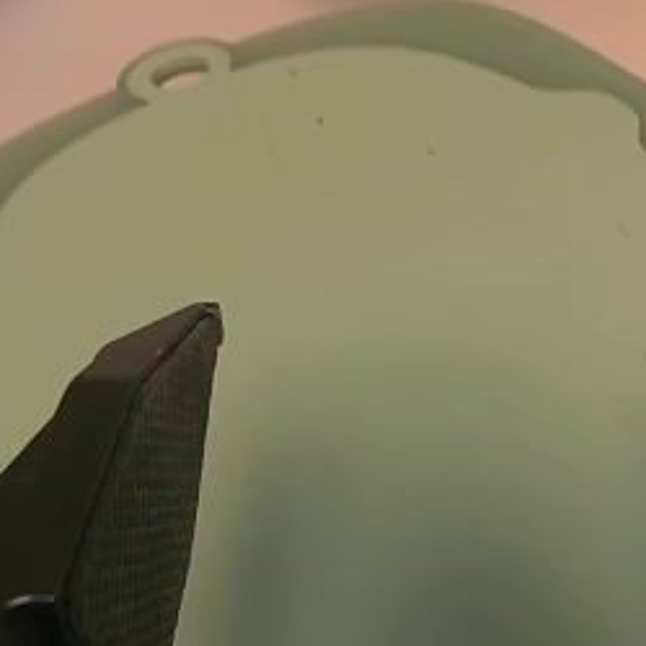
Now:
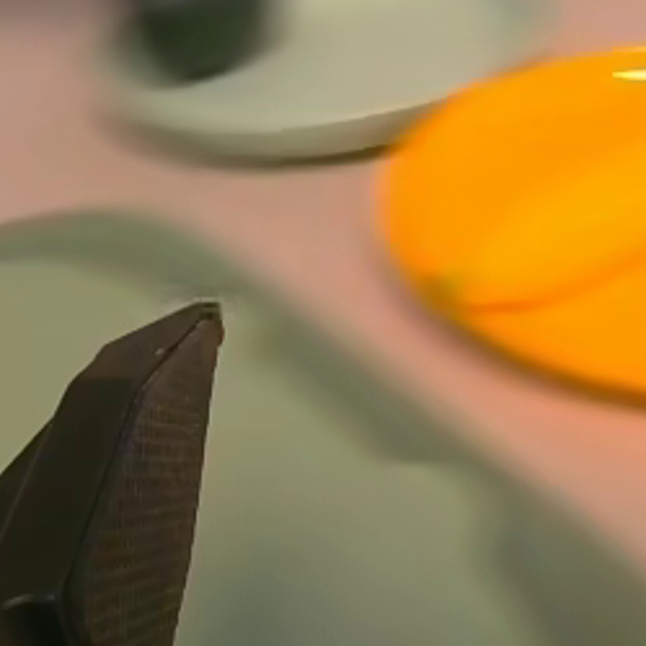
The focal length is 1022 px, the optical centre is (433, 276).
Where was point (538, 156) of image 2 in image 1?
out of view
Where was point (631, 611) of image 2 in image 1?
out of view
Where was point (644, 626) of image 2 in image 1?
out of view
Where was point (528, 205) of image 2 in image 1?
out of view
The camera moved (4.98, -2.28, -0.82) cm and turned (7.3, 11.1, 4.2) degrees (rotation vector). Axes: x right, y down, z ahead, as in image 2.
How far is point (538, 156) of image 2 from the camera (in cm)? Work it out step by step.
Same point in image 1: out of view, so can't triangulate
Estimated depth ≈ 36.4 cm
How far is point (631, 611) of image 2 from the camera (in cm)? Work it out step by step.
Same point in image 1: out of view, so can't triangulate
Estimated depth ≈ 21.5 cm
